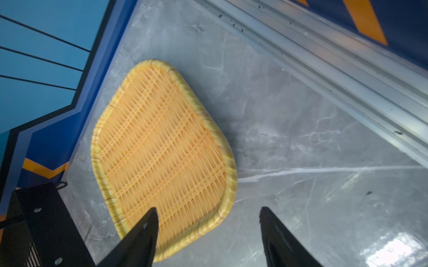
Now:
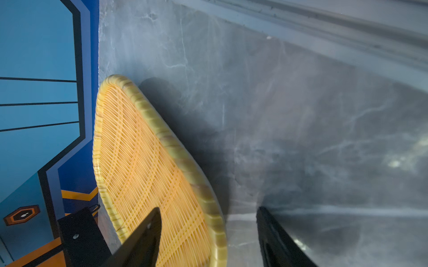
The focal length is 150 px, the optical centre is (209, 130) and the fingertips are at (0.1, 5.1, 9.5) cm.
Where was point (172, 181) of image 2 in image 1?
[189, 151]
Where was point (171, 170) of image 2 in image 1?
[192, 142]
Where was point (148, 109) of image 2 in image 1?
[189, 91]
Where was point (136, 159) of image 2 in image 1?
[149, 134]
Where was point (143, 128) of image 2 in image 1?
[171, 106]
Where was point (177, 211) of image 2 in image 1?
[186, 177]
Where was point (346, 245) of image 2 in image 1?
[305, 191]
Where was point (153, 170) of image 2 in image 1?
[167, 144]
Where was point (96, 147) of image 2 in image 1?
[104, 116]
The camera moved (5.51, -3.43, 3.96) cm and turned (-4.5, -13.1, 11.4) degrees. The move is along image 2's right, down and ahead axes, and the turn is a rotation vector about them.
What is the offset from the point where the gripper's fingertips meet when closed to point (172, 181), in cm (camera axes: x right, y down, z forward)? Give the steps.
Match in image 1: (189, 151)
Lens distortion: small
Corrected for the turn = (189, 151) rotated by (4.5, 13.1, -11.4) degrees = (227, 139)
Disparity in x = 227 - 172 = 55 px
Pixels from centre = 227 - 209 = 18 px
Depth = (focal length * move right - pixels from centre * move ahead) / disparity = (150 * 5.51 - 18 * 3.96) / 55 = (826.5 - 71.28) / 55 = 755.22 / 55 = 13.7 cm
Right of the camera: about -3.4 cm
Down from the camera: about 4.3 cm
From the fingertips = (right, down, depth) - fingertips = (-3.4, 4.3, 13.7) - (0.1, 5.1, 9.5) = (-3.5, -0.8, 4.2) cm
If I closed now, would that point be between the fingertips? no
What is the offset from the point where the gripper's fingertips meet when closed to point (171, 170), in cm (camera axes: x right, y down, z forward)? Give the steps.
Match in image 1: (192, 142)
Lens distortion: small
Corrected for the turn = (192, 142) rotated by (4.5, 13.1, -11.4) degrees = (228, 130)
Disparity in x = 228 - 171 = 57 px
Pixels from centre = 228 - 209 = 19 px
Depth = (focal length * move right - pixels from centre * move ahead) / disparity = (150 * 5.51 - 19 * 3.96) / 57 = (826.5 - 75.24) / 57 = 751.26 / 57 = 13.2 cm
Right of the camera: about -3.3 cm
Down from the camera: about 3.3 cm
From the fingertips = (right, down, depth) - fingertips = (-3.3, 3.3, 13.2) - (0.1, 5.1, 9.5) = (-3.4, -1.8, 3.7) cm
If I closed now, would that point be between the fingertips? no
